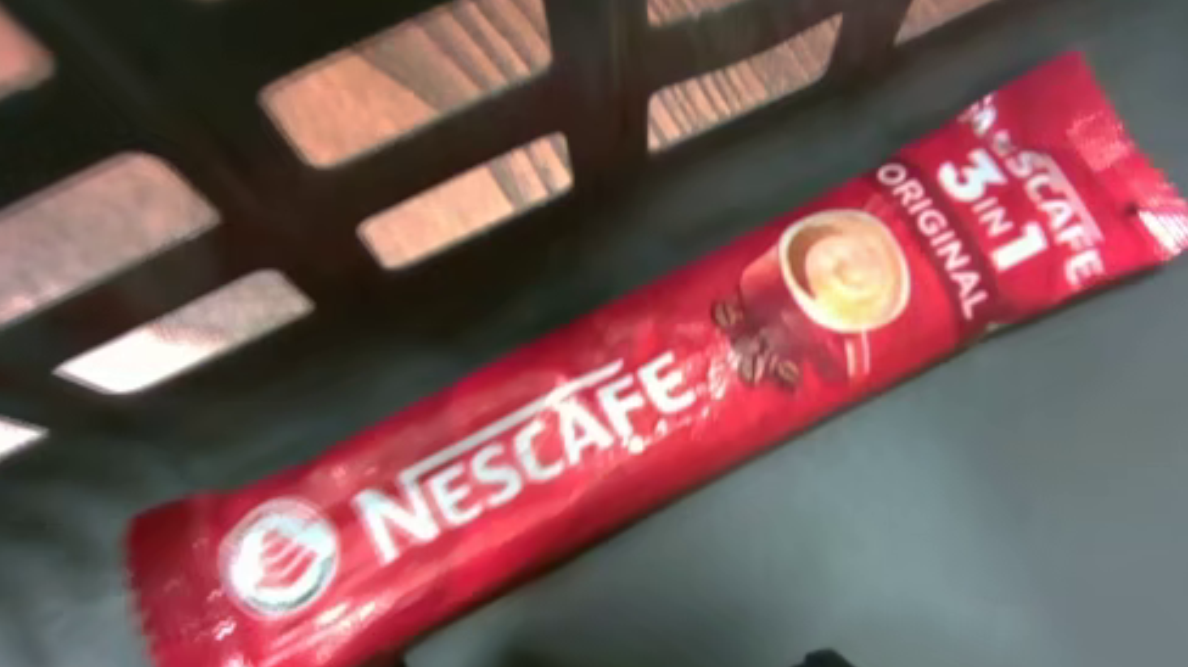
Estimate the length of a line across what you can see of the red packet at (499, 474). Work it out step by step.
Actual size ≈ 15.3 cm
Opposite edges: (151, 649), (1139, 155)
Apparent size = √((1139 − 151)² + (649 − 155)²) = 1105 px
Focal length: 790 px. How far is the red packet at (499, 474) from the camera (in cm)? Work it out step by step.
Depth = focal length × actual size / apparent size = 790 × 15.3 / 1105 = 10.9 cm
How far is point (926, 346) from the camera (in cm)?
10.9
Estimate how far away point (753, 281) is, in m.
0.108
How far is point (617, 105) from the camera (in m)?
0.090
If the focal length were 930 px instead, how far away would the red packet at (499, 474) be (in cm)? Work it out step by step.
Depth = focal length × actual size / apparent size = 930 × 15.3 / 1105 = 12.9 cm
